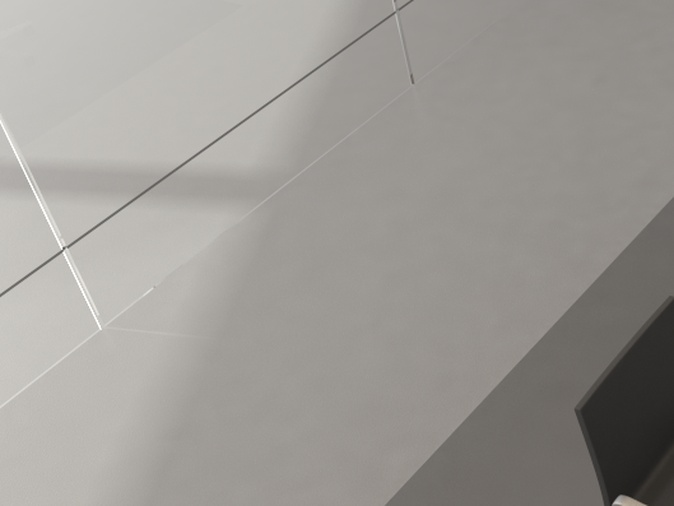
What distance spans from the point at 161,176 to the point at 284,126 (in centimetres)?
64

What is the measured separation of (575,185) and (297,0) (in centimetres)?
136

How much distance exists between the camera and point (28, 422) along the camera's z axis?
4.10 metres

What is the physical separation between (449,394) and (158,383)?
1.07 metres

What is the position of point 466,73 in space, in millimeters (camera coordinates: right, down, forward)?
(614, -848, 5284)

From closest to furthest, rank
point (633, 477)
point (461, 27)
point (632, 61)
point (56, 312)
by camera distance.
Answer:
point (633, 477)
point (56, 312)
point (632, 61)
point (461, 27)

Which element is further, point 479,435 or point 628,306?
point 628,306

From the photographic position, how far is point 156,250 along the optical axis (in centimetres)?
449

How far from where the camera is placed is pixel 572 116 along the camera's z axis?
480 cm

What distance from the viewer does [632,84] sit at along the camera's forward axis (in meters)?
4.89

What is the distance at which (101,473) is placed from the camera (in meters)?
3.82

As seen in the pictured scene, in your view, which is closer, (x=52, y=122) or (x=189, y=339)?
(x=52, y=122)

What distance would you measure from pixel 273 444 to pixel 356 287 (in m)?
0.77

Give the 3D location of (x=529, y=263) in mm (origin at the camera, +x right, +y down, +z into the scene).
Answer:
(710, 38, 4134)

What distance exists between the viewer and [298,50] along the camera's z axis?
4703mm

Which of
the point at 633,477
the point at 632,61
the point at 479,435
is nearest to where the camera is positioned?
the point at 633,477

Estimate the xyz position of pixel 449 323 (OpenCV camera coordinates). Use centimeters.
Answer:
(40, 25, 399)

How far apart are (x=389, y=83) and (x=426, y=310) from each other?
149 centimetres

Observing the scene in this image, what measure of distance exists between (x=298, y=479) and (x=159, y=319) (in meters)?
1.07

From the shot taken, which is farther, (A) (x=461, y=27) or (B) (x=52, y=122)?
(A) (x=461, y=27)

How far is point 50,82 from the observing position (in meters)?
3.92

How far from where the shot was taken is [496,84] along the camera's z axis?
514cm

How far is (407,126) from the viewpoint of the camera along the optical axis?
504cm
